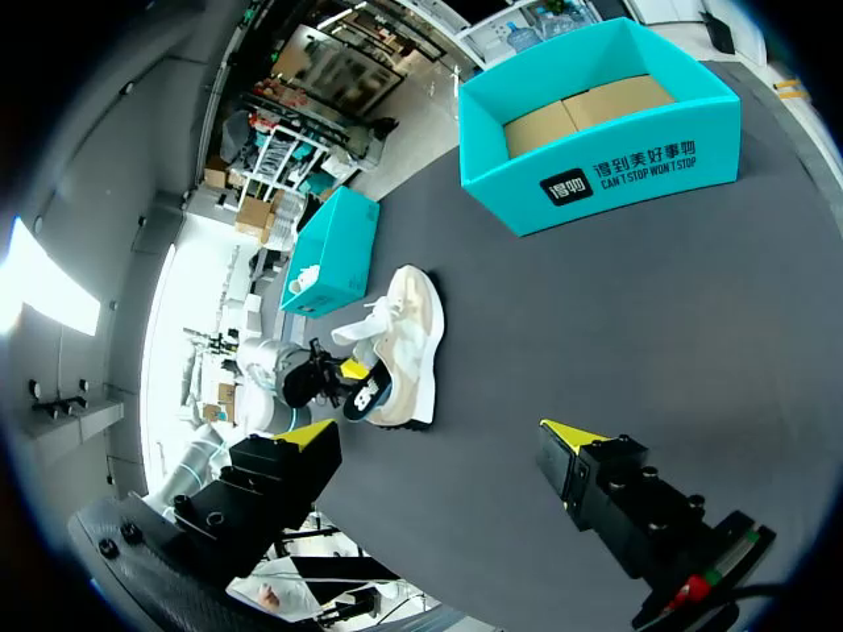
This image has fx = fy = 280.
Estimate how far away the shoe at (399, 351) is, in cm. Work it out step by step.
Actual size: about 22.3 cm
Opposite edges: (378, 298), (429, 423)
Size in the image = sqrt((429 - 378)^2 + (423 - 298)^2) = 135 px
Distance = focal length * actual size / size in the image = 280 * 22.3 / 135 = 46.3 cm
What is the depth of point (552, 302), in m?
0.344
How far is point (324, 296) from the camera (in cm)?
70.3
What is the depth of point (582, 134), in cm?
19.9
